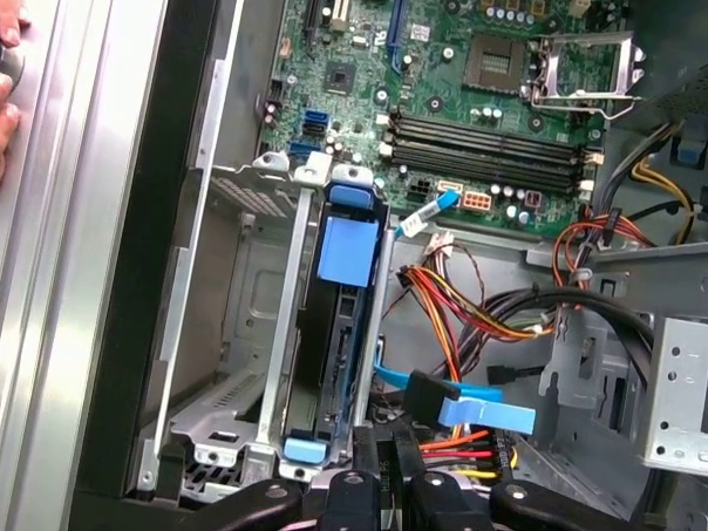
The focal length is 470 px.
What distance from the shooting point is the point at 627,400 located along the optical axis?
321 millimetres

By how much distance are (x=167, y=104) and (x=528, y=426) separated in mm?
172

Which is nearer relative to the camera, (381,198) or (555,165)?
(381,198)

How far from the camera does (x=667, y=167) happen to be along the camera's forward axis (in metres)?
0.34

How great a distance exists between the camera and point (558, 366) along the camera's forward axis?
285 mm

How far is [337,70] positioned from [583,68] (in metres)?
0.18

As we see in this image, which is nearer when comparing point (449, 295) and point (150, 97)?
point (150, 97)

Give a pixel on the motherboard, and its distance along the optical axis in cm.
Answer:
(476, 86), 33.3 cm

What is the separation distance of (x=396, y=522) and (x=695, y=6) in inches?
12.74

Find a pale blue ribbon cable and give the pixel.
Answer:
[490, 416]

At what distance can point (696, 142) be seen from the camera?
339 mm

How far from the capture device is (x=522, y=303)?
293 millimetres

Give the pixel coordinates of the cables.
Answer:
[476, 308]

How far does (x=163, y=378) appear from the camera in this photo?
0.18 metres

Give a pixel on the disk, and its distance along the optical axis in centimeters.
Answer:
(339, 368), 19.4 centimeters

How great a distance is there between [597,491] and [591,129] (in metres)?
0.24

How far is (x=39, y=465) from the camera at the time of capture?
345 mm

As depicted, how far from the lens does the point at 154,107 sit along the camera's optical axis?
0.579 ft

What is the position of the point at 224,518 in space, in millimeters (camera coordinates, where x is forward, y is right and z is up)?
(94, -26, -52)

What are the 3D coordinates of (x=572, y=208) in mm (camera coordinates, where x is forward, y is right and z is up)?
(330, 157, 41)

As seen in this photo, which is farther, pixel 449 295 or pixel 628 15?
pixel 628 15
